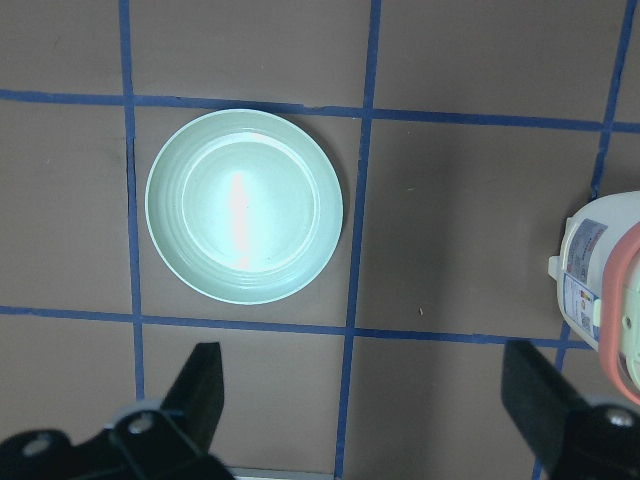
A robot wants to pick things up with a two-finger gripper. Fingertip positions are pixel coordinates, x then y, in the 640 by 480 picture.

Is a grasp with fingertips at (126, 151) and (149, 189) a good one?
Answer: No

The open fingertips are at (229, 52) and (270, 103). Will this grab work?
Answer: No

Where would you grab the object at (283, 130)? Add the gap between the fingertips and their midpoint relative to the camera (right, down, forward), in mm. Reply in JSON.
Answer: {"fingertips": [[187, 113], [211, 152]], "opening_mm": 45, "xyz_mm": [-128, -109, 473]}

